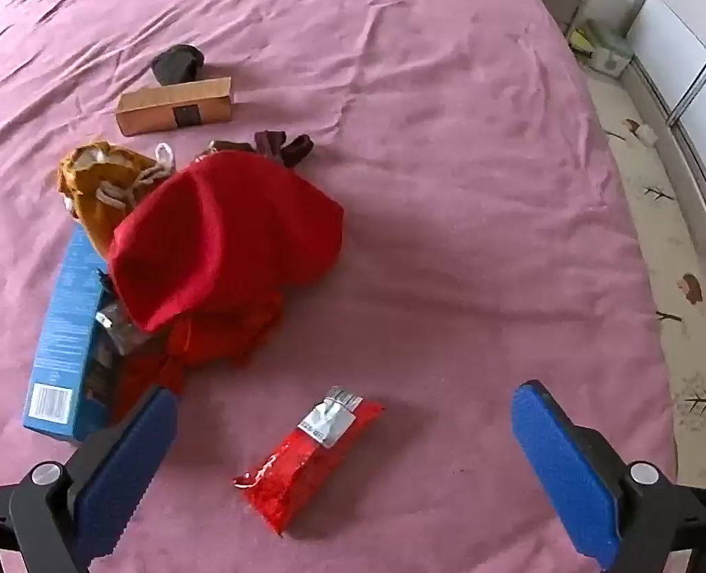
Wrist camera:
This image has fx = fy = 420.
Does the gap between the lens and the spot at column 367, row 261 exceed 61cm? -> No.
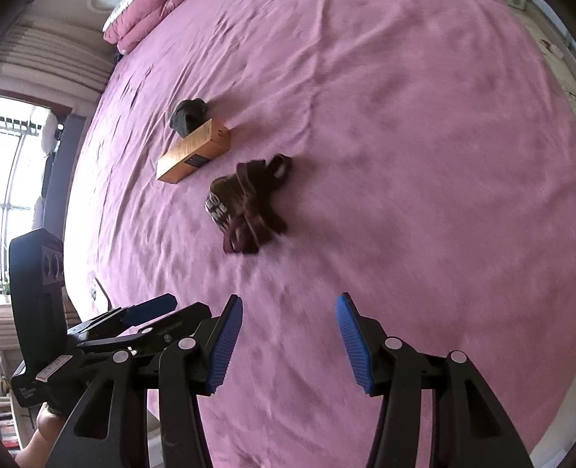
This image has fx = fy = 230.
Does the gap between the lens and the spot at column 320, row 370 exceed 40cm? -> No.
